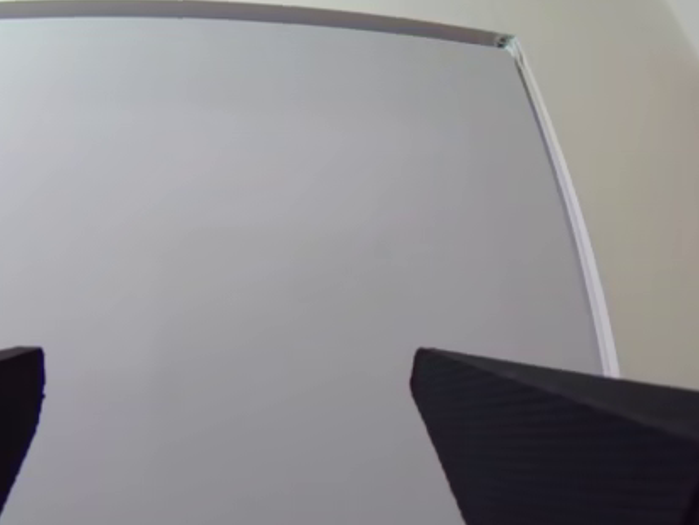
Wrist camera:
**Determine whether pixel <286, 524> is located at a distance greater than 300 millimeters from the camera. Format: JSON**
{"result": true}

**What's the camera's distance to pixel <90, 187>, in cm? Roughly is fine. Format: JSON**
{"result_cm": 66}

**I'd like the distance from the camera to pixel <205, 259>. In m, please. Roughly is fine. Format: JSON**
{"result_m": 0.67}

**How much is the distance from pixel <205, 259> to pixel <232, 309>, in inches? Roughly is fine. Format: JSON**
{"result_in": 3}

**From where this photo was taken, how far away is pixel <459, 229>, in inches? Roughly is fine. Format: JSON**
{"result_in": 30}

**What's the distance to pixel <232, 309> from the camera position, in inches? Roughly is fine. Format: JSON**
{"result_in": 26}

